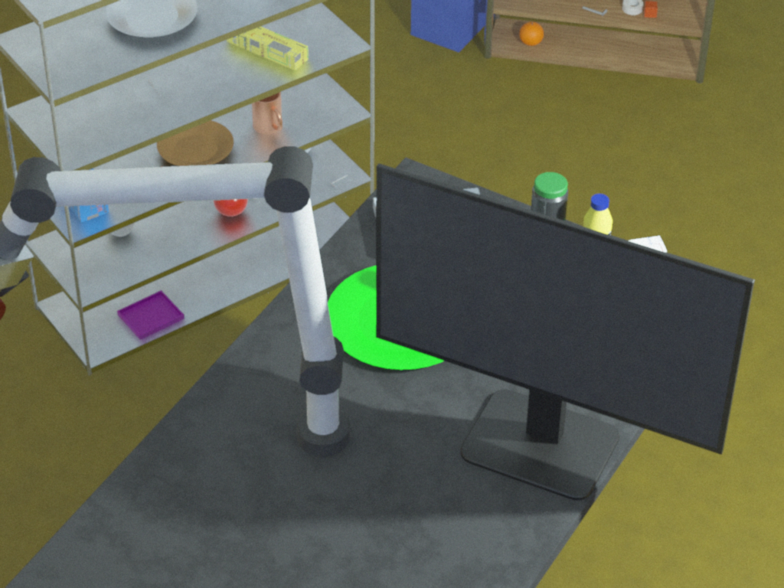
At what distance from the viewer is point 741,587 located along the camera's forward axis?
4008 mm

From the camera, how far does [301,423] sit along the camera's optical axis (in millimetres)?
3148

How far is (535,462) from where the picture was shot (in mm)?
3127

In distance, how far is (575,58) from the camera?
5.256 metres

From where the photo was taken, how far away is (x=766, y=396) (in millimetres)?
4392

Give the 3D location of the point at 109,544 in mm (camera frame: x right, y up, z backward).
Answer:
(-428, -380, -3013)

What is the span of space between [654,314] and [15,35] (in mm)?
1737

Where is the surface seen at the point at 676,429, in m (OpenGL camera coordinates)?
(0.429, -0.205, -2.999)

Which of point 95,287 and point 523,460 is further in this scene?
point 95,287

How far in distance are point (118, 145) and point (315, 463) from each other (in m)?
1.199

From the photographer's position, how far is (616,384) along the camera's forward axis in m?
2.993

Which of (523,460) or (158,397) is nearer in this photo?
(523,460)

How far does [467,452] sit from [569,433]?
0.553 ft

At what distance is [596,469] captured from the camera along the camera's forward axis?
3.116 meters

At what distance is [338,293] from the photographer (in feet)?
11.137

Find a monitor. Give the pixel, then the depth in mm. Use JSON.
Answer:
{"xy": [556, 328], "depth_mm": 2972}

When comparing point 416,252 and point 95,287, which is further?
point 95,287

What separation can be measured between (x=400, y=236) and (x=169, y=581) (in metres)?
0.620
